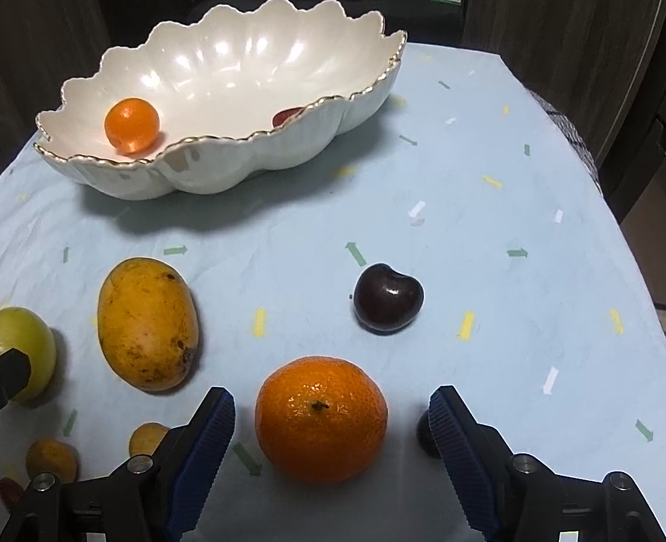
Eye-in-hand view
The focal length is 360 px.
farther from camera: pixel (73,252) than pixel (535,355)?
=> yes
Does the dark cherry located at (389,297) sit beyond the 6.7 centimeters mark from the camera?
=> yes
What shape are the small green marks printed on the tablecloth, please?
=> Small arrows
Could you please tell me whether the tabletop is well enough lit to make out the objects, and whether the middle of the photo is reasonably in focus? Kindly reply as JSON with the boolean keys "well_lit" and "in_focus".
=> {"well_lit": true, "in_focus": true}
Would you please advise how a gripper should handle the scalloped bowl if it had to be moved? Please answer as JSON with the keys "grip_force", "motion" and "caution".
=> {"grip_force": "gentle but secure", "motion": "slow and level, so the items inside do not roll out", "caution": "it looks like glazed ceramic, so avoid knocking or chipping the rim"}
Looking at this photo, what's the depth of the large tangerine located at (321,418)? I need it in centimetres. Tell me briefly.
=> Looks like 10.5 centimeters.
